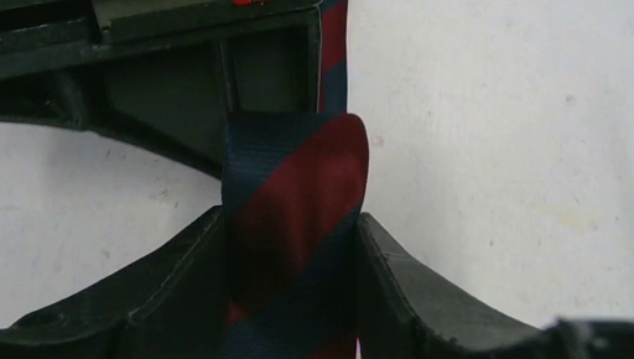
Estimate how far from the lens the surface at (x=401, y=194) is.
Roughly 0.20 m.
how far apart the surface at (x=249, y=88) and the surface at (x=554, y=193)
0.13 m or so.
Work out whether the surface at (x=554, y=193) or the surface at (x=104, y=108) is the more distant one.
The surface at (x=554, y=193).
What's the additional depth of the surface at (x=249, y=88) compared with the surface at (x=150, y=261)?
Just about 0.05 m.
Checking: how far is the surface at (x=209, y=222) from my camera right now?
About 0.13 m.
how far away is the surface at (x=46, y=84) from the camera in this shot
About 0.13 m from the camera.
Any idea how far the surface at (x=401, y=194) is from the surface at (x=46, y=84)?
About 0.13 m, straight-line.
